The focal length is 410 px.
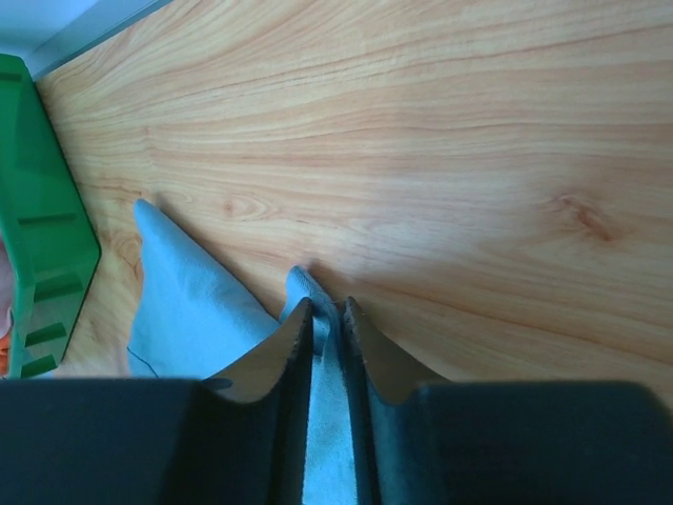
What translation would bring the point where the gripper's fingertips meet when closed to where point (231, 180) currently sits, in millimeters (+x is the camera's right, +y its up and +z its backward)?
(-45, 53, -40)

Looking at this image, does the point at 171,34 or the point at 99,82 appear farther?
the point at 99,82

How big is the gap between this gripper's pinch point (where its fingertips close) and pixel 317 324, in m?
0.009

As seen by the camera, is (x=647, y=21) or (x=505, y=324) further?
(x=505, y=324)

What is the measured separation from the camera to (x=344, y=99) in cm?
13.4

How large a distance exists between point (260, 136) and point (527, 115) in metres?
0.11

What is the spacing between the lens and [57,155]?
35.7cm

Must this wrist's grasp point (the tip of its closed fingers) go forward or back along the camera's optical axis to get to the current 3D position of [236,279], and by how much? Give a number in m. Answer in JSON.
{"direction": "forward", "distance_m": 0.053}

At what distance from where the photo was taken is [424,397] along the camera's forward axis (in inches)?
1.47

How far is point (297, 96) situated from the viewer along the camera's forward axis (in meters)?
0.15

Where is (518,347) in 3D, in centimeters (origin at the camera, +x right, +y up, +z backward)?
(5.1, -2.6, -11.0)

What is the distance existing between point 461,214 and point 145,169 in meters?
0.21

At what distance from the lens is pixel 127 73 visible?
0.24 metres

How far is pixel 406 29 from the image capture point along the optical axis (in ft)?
0.38

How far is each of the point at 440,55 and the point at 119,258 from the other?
29.1cm

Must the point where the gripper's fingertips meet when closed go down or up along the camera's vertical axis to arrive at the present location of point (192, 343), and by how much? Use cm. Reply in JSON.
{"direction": "down", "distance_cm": 3.2}

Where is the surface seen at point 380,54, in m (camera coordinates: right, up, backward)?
(0.015, 0.059, -0.122)

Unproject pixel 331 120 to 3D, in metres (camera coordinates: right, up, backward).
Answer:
(0.000, 0.045, -0.140)

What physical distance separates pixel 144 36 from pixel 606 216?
0.773ft

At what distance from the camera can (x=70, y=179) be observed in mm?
354

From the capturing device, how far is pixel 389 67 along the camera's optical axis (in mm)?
121

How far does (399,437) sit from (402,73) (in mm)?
102

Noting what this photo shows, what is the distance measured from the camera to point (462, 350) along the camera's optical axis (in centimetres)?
12.2

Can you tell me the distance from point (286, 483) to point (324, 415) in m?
0.09

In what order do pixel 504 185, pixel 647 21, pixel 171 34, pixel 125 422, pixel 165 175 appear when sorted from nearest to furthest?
pixel 125 422
pixel 647 21
pixel 504 185
pixel 171 34
pixel 165 175

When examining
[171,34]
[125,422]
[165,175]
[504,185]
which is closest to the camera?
[125,422]

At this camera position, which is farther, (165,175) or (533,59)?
(165,175)
